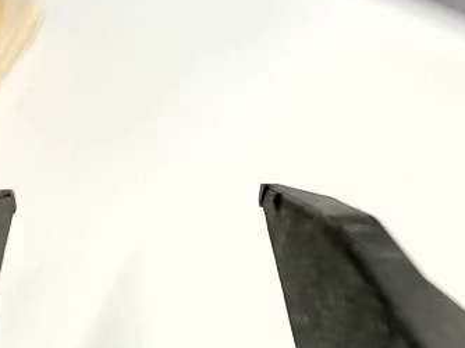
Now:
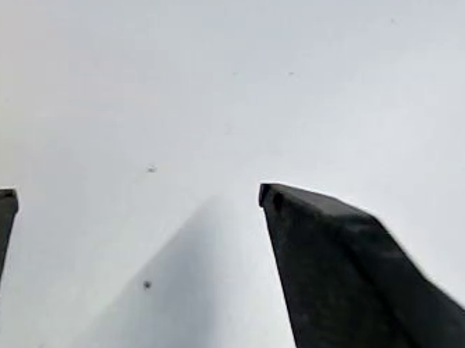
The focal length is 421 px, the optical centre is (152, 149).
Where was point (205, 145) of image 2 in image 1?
[70, 88]
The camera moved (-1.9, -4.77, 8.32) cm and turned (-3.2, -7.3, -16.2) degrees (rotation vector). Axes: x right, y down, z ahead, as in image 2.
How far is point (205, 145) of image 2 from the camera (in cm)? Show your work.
In image 1: (70, 88)
Lens distortion: small
Without the rotation = (70, 88) rotated by (3.2, 7.3, 16.2) degrees = (147, 52)
Disparity in y = 52 - 145 = -93 px
Pixels from centre = 52 - 149 = -97 px
Depth = (focal length · move down - pixels from centre · move ahead) / disparity = (421 · (-4.77) - (-97) · 8.32) / (-93) = (-2008.17 - (-807.04)) / (-93) = -1201.13 / (-93) = 12.9 cm
